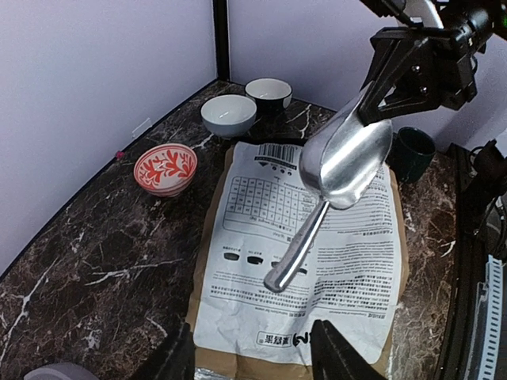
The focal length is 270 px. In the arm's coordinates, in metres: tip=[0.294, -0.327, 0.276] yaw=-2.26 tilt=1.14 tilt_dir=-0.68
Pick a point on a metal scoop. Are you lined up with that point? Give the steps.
Metal scoop: at (342, 158)
Spot straight below the gripper: (255, 368)
Gap right in the image ≈ 0.061 m
Gap up in the image ≈ 0.110 m
Image right, in the arm's axes = (cos(yaw), sin(yaw)) = (cos(-2.26), sin(-2.26)) = (-0.636, -0.772)
Image up, in the arm's axes = (-sin(yaw), cos(yaw)) = (0.772, -0.636)
Move = gap right * image right + gap up * image up = 0.061 * (-0.636, -0.772) + 0.110 * (0.772, -0.636) = (0.046, -0.117) m
Target = tip + move = (0.294, -0.327) + (0.046, -0.117) = (0.340, -0.444) m
Distance to move = sqrt(0.046^2 + (-0.117)^2) = 0.126 m
Lined up (within 0.02 m)? 0.126 >= 0.02, so no
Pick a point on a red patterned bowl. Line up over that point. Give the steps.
Red patterned bowl: at (164, 170)
Spot straight below the gripper: (255, 368)
Gap right in the image ≈ -0.168 m
Gap up in the image ≈ 0.339 m
Image right, in the arm's axes = (cos(yaw), sin(yaw)) = (cos(-2.26), sin(-2.26)) = (-0.636, -0.772)
Image up, in the arm's axes = (-sin(yaw), cos(yaw)) = (0.772, -0.636)
Move = gap right * image right + gap up * image up = -0.168 * (-0.636, -0.772) + 0.339 * (0.772, -0.636) = (0.369, -0.086) m
Target = tip + move = (0.294, -0.327) + (0.369, -0.086) = (0.663, -0.413) m
Distance to move = sqrt(0.369^2 + (-0.086)^2) = 0.379 m
Lined up before the move (within 0.02 m)? 0.379 >= 0.02, so no
